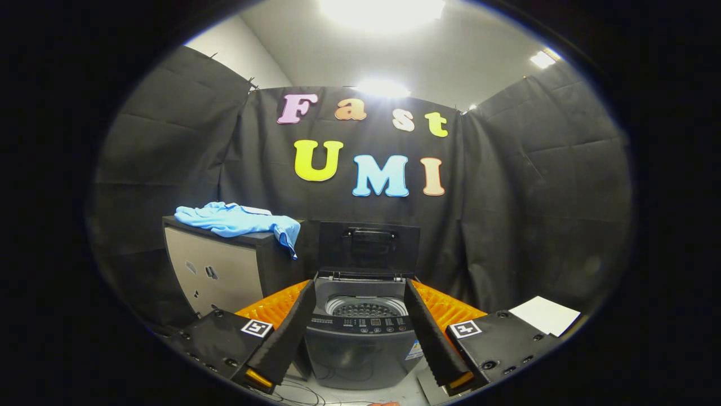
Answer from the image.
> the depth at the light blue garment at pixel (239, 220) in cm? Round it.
33
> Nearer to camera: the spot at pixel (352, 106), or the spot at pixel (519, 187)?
spot at pixel (519, 187)
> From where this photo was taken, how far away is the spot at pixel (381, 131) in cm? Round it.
118
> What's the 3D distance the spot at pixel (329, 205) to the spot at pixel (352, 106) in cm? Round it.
88
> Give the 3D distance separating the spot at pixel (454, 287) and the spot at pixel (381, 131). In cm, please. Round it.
139
